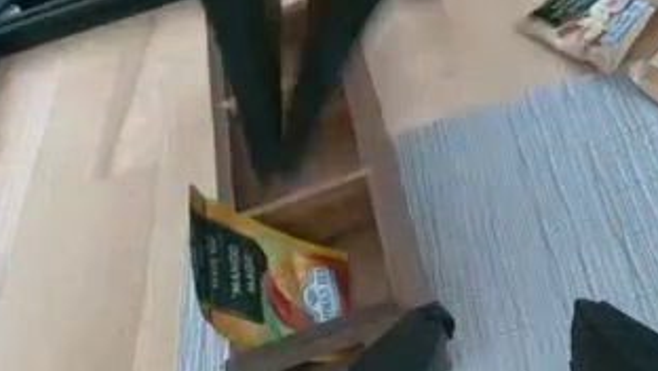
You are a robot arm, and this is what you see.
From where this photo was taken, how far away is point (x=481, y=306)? about 29.7 centimetres
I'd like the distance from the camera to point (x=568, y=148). about 32.6 centimetres
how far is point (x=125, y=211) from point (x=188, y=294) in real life about 8.1 centimetres
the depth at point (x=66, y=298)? about 39.6 centimetres
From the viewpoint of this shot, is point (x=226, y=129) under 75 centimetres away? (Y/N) Y
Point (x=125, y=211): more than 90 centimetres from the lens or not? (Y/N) N
